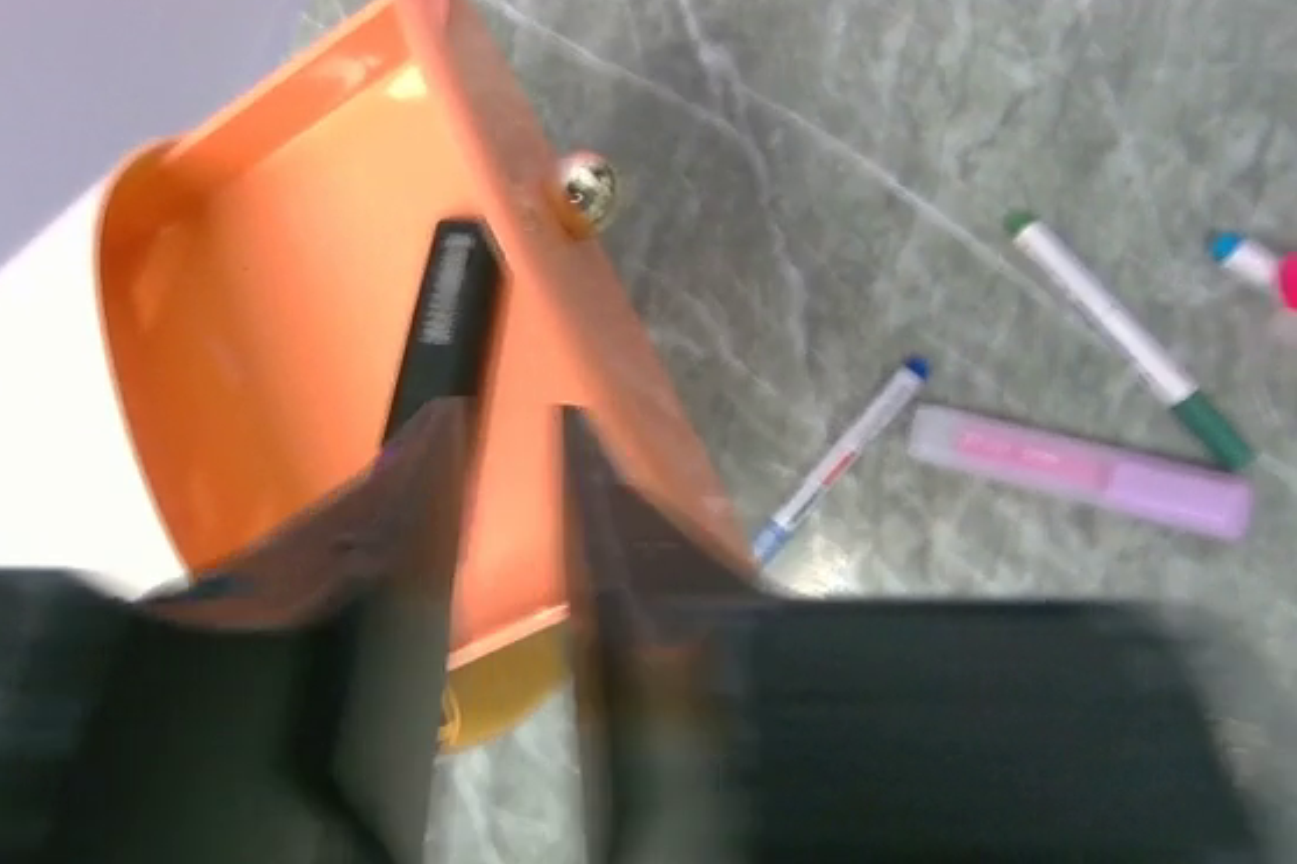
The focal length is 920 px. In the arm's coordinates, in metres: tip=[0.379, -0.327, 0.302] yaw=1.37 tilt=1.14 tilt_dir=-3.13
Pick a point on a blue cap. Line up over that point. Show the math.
Blue cap: at (1221, 243)
Going straight down, the gripper lands at: (650, 449)
Offset right in the image ~ 0.163 m
Offset up in the image ~ 0.089 m
Image right, in the arm's axes = (cos(yaw), sin(yaw)) = (cos(1.37), sin(1.37)) = (0.199, 0.980)
Image up, in the arm's axes = (-sin(yaw), cos(yaw)) = (-0.980, 0.199)
Move = offset right * image right + offset up * image up = 0.163 * (0.199, 0.980) + 0.089 * (-0.980, 0.199) = (-0.055, 0.177) m
Target = tip + move = (0.379, -0.327) + (-0.055, 0.177) = (0.324, -0.150) m
Length of the move = sqrt((-0.055)**2 + 0.177**2) = 0.185 m
Lined up before the move (within 0.02 m)? 0.185 >= 0.02, so no
